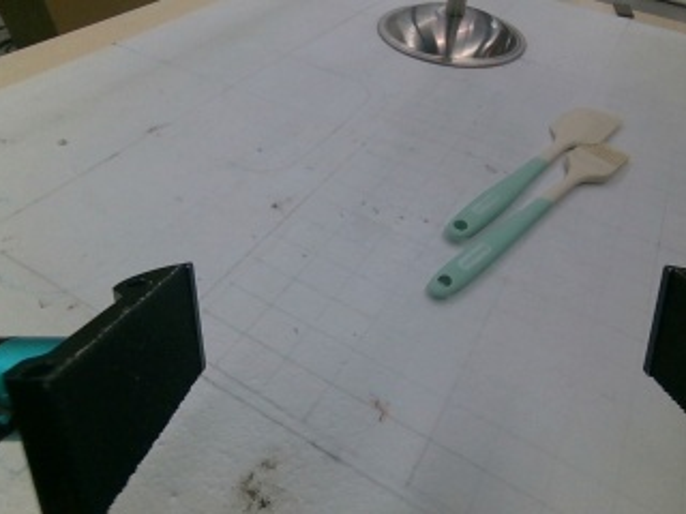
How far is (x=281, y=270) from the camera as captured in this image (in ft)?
0.804

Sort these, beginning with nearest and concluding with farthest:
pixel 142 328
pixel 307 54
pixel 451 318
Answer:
pixel 142 328
pixel 451 318
pixel 307 54

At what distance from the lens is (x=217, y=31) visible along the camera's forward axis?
444mm

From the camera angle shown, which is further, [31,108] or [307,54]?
[307,54]

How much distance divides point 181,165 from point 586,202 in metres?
0.260

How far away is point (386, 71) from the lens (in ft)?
1.312

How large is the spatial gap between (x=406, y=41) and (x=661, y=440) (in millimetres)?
389

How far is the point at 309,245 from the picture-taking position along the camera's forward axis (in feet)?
0.847

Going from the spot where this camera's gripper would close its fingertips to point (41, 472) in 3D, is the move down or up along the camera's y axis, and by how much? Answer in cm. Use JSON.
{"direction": "down", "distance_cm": 2.0}

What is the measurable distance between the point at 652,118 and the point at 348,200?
277 mm

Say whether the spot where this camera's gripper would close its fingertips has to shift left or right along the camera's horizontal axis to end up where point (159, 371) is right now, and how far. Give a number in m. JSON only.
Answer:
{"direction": "left", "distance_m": 0.050}

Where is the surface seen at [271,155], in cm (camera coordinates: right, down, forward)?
(-4.7, -6.8, 31.3)

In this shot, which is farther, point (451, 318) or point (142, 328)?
point (451, 318)

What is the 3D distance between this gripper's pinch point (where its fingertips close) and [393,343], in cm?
10.8

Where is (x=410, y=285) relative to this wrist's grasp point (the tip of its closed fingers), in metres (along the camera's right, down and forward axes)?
(0.017, 0.008, 0.127)

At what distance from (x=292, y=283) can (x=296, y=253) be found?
0.021 meters

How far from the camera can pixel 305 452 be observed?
18.2cm

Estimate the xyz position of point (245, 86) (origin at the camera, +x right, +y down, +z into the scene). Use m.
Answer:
(-0.076, -0.135, 0.374)

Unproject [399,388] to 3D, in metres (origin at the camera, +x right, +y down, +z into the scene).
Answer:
(0.025, 0.057, 0.201)

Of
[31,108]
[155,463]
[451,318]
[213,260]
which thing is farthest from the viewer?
[31,108]

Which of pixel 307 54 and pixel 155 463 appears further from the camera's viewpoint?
pixel 307 54

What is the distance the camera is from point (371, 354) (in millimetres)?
212

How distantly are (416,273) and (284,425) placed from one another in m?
0.103

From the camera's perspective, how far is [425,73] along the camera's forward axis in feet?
1.315

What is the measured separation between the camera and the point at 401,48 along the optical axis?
0.428 metres

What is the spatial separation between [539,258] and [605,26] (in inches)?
15.82

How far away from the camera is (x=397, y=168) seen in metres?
0.308
